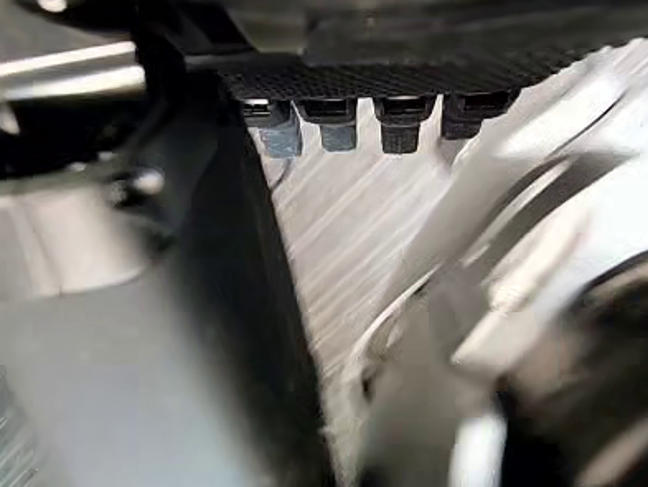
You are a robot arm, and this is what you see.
Input: Estimate how far from the lens the surface at <363, 202> is. (in centimetres) Digits only.
Output: 67.6
Input: Checking: how far is the surface at <622, 390> from the surface at <264, 222>? (in centimetres) Digits only.
Output: 12.0
Input: Please verify whether the lens is less than 10 cm from the surface at <264, 222>. True or false?
Output: true
Input: How far off is the surface at <241, 213> from the surface at <310, 476>? (in centimetres) Digits only.
Output: 4.3
Input: Work out whether the surface at <622, 390> or the surface at <467, 55> is the more distant one.
Output: surface at <622, 390>
Input: Report the depth value at the surface at <208, 170>. (in centimetres) Digits only.
Output: 5.8
Input: Camera distance of the surface at <310, 476>? (in centimetres) Digits only.
Output: 7.8
Input: the depth at the surface at <241, 213>? (in centimetres) Digits only.
Output: 6.4
